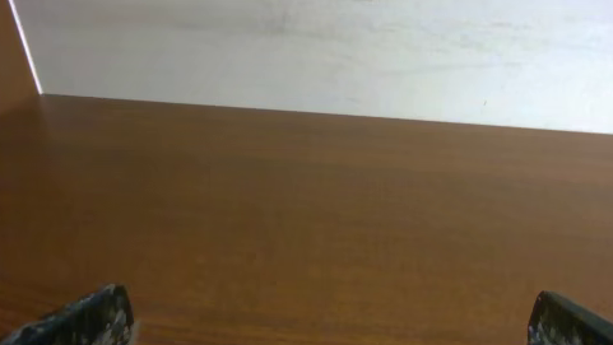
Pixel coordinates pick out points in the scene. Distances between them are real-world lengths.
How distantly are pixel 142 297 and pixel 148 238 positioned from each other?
7.1 centimetres

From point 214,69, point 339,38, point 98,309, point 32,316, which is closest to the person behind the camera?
point 98,309

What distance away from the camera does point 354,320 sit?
0.302 metres

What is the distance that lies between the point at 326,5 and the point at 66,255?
0.418 meters

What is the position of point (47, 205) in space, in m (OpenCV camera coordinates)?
(-0.256, 0.033, 0.429)

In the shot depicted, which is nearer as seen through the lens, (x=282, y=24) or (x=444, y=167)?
(x=444, y=167)

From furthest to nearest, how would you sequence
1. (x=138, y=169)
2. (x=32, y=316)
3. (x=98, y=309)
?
1. (x=138, y=169)
2. (x=32, y=316)
3. (x=98, y=309)

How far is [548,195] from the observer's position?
17.34 inches

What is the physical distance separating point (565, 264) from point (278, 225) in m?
0.260

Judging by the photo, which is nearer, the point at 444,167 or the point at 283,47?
the point at 444,167

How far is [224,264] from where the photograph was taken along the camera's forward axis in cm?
35.4

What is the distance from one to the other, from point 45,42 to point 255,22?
0.331m

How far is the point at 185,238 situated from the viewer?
1.261 ft

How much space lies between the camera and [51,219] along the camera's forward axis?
40.9 cm

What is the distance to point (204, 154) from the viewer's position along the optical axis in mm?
522

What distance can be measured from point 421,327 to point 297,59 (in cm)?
42.1

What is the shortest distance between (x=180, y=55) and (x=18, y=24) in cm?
24.3

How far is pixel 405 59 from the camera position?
571 millimetres

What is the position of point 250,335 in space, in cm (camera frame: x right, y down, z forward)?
(-3.8, 11.3, 29.3)

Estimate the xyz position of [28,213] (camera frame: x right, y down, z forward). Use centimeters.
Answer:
(-26.7, 3.9, 41.9)

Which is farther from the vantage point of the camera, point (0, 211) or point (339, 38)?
point (339, 38)

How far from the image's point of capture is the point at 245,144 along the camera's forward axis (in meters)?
0.546

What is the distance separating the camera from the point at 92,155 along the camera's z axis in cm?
51.8
